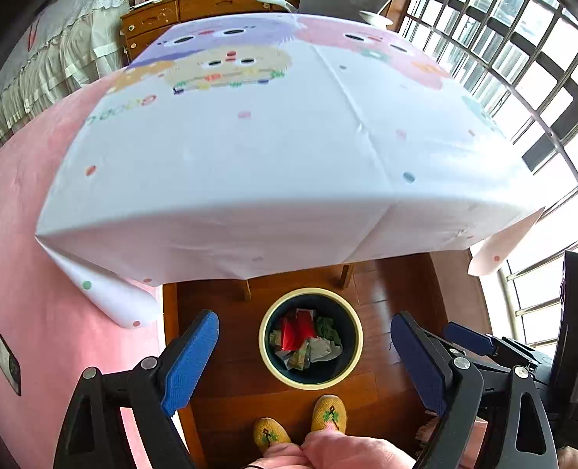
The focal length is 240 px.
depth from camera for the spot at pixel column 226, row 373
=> 0.659 metres or so.
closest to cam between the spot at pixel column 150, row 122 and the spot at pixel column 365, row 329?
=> It's the spot at pixel column 150, row 122.
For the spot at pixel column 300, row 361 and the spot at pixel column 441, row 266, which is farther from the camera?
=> I'd go with the spot at pixel column 441, row 266.
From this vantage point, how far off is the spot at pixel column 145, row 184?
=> Somewhere near 0.166 metres.
